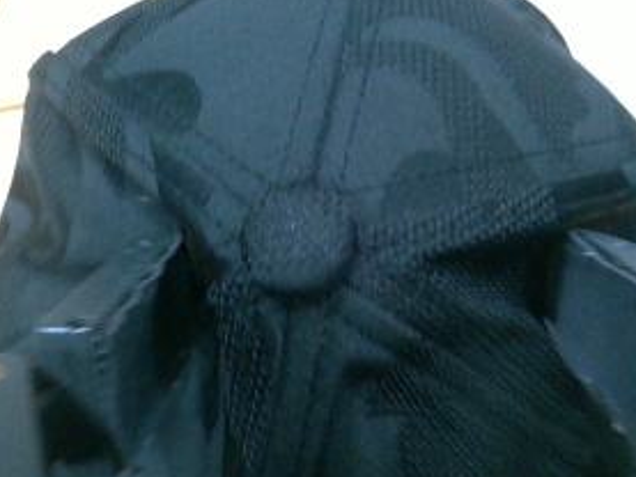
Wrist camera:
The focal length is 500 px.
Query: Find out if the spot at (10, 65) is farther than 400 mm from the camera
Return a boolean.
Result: false
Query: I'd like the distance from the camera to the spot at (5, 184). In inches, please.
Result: About 8.8 in from the camera.
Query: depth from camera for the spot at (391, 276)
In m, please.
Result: Close to 0.077 m.
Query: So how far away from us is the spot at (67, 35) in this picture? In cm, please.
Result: The depth is 23.5 cm.
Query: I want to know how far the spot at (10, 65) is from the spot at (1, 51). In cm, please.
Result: I'd say 1.0 cm.
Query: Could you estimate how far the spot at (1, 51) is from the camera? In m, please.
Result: Looks like 0.238 m.
